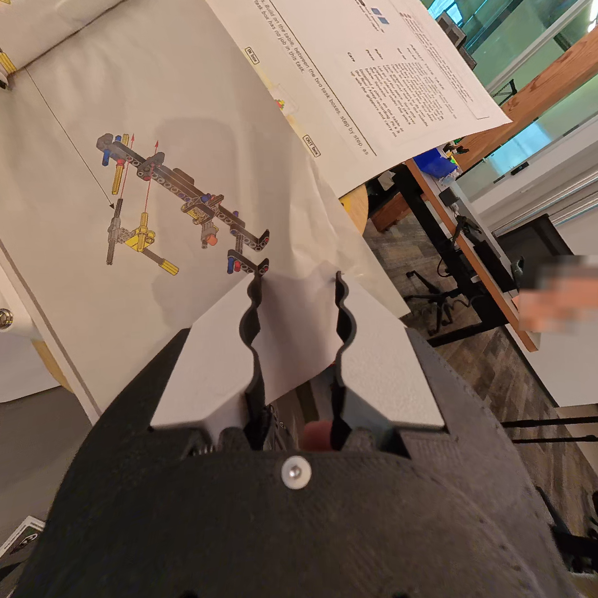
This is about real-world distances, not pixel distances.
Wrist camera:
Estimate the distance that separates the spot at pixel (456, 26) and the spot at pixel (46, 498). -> About 230.5cm.
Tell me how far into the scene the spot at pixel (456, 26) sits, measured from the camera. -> About 137.4cm.
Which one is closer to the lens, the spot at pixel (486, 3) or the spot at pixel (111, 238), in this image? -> The spot at pixel (111, 238).
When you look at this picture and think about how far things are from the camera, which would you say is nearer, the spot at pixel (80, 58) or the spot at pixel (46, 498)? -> The spot at pixel (80, 58).
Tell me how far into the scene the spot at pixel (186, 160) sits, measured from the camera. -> About 15.4cm.
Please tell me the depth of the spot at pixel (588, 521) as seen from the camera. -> About 253.7cm.
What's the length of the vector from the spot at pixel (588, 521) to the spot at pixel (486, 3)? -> About 567.6cm.
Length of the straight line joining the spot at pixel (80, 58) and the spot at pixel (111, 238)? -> About 11.6cm.
